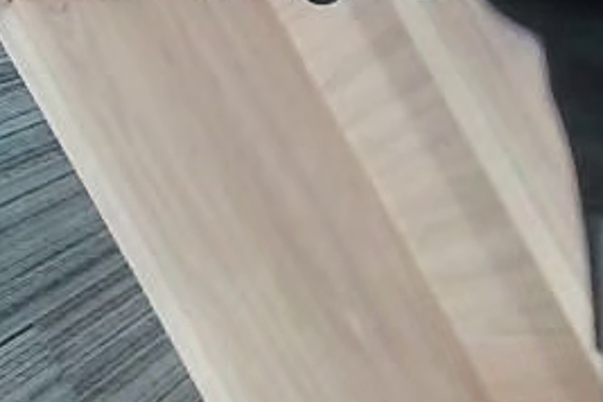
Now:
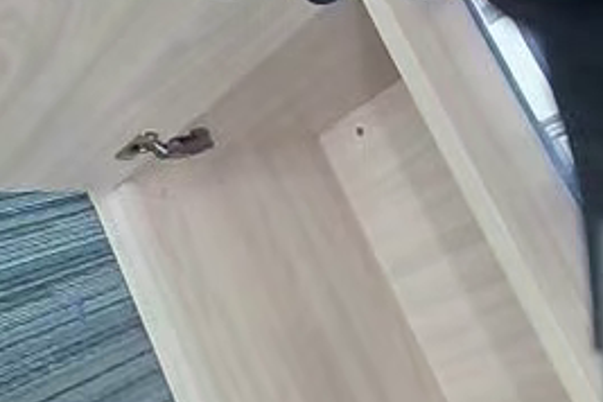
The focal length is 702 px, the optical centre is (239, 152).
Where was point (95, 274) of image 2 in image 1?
[2, 98]
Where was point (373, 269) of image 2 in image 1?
[306, 80]
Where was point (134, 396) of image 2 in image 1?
[58, 216]
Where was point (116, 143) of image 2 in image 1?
out of view
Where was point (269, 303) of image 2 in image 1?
[193, 116]
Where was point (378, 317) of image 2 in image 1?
[311, 126]
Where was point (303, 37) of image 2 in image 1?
out of view
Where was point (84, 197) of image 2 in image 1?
out of view
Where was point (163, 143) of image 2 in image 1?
out of view
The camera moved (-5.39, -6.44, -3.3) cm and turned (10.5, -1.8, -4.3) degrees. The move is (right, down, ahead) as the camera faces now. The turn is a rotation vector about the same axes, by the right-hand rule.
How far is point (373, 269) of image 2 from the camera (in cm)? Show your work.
Match in image 1: (306, 80)
Lens distortion: small
Corrected for the turn = (306, 80) rotated by (-10.5, 1.8, 4.3) degrees = (329, 215)
Disparity in y = 215 − 269 = -54 px
Pixels from centre = 215 − 152 = 63 px
Depth = (focal length × move down − pixels from centre × move ahead) / disparity = (702 × (-6.44) − 63 × (-3.3)) / (-54) = (-4520.88 − (-207.9)) / (-54) = -4312.98 / (-54) = 79.9 cm
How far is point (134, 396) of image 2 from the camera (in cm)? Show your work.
Match in image 1: (58, 216)
Lens distortion: small
Corrected for the turn = (58, 216) rotated by (-10.5, 1.8, 4.3) degrees = (67, 335)
Disparity in x = 67 − 134 = -67 px
Pixels from centre = 67 − 239 = -172 px
Depth = (focal length × move right − pixels from centre × move ahead) / disparity = (702 × (-5.39) − (-172) × (-3.3)) / (-67) = (-3783.78 − 567.6) / (-67) = -4351.38 / (-67) = 64.9 cm
